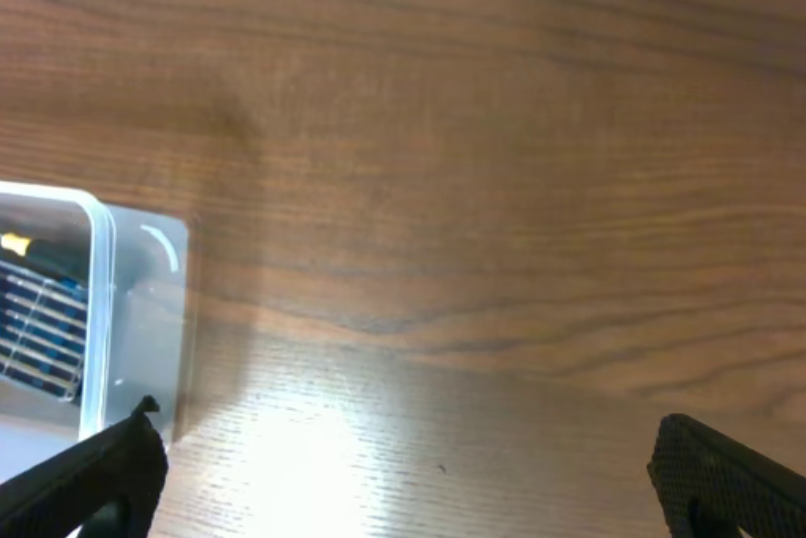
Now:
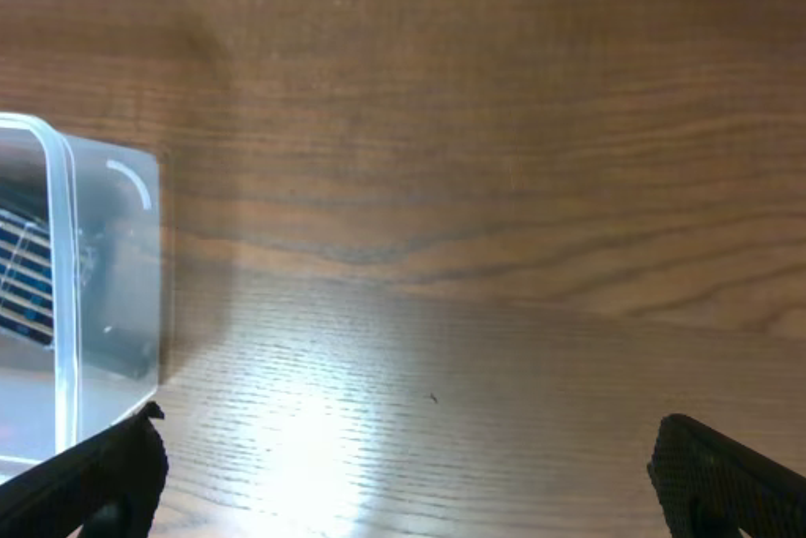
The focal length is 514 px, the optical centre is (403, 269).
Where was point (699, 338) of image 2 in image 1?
[705, 418]
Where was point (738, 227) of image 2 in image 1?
[741, 311]
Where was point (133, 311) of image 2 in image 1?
[152, 368]
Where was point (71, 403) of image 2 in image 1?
hidden
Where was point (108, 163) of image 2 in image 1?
[141, 227]
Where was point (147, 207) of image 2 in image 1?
[174, 269]
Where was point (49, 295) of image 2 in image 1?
[68, 348]
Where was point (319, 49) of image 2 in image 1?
[344, 131]
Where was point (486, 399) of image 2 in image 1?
[493, 471]
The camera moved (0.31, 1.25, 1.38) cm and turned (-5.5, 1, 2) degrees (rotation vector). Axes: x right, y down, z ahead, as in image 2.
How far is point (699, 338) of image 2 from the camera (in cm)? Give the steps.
Match in image 1: (705, 418)
Lens distortion: small
With the camera's turn undone = (705, 418) rotated by (5.5, -1, -2) degrees = (691, 355)
Disparity in y = 355 - 338 = 17 px
Pixels from centre = 355 - 269 = 86 px
Depth = (focal length * move down - pixels from centre * move ahead) / disparity = (514 * 1.25 - 86 * 1.38) / 17 = (642.5 - 118.68) / 17 = 523.82 / 17 = 30.8 cm
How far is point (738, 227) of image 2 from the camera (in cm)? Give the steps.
Match in image 1: (741, 311)
Lens distortion: small
With the camera's turn undone = (741, 311) rotated by (5.5, -1, -2) degrees = (728, 250)
Disparity in y = 250 - 227 = 23 px
Pixels from centre = 250 - 269 = -19 px
Depth = (focal length * move down - pixels from centre * move ahead) / disparity = (514 * 1.25 - (-19) * 1.38) / 23 = (642.5 - (-26.22)) / 23 = 668.72 / 23 = 29.1 cm
